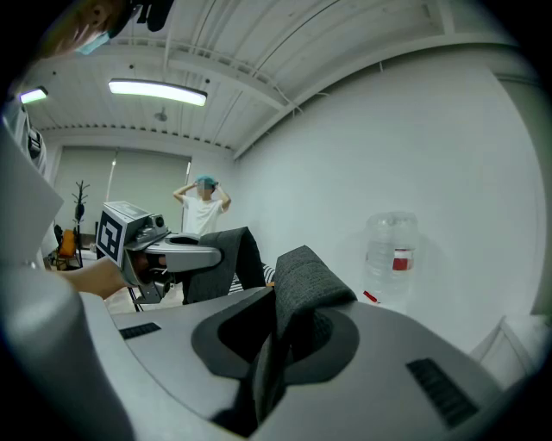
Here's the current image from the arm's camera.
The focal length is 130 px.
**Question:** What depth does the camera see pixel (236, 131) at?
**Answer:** 2.11 metres

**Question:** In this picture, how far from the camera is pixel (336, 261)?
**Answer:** 0.97 metres

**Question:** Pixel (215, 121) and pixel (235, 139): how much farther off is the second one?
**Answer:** 0.60 metres

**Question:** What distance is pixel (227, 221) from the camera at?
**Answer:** 2.79 metres

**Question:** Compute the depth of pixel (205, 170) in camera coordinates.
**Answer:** 2.60 metres

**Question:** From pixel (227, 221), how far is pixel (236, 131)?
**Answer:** 1.88 metres

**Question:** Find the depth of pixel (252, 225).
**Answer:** 2.12 metres

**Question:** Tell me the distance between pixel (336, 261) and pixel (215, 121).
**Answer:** 2.70 metres

